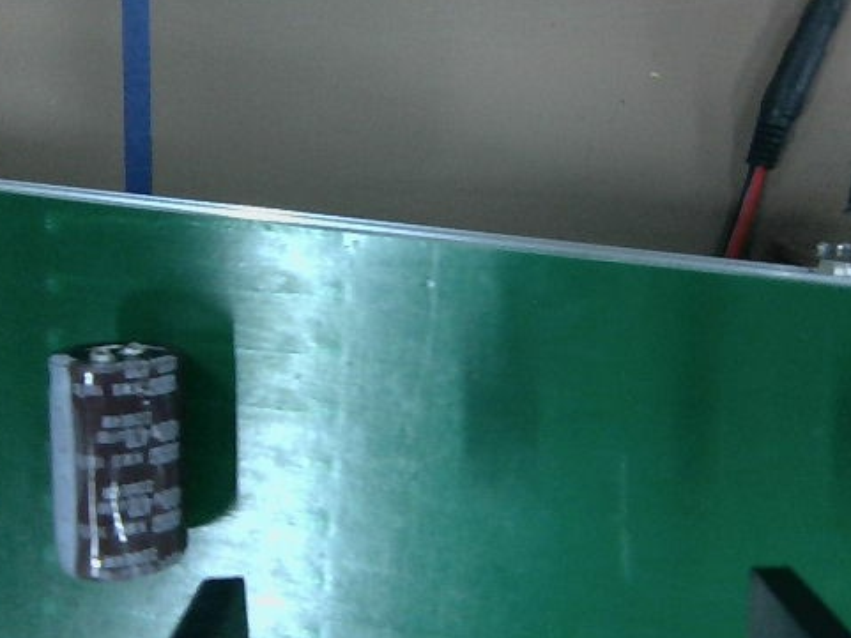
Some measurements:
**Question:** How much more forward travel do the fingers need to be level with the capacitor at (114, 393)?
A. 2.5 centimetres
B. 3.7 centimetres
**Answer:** B

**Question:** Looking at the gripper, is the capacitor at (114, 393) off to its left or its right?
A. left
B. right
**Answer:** A

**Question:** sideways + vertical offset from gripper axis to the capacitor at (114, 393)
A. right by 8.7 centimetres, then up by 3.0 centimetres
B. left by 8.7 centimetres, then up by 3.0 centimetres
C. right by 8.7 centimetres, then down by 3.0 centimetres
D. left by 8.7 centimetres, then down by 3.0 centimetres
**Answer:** B

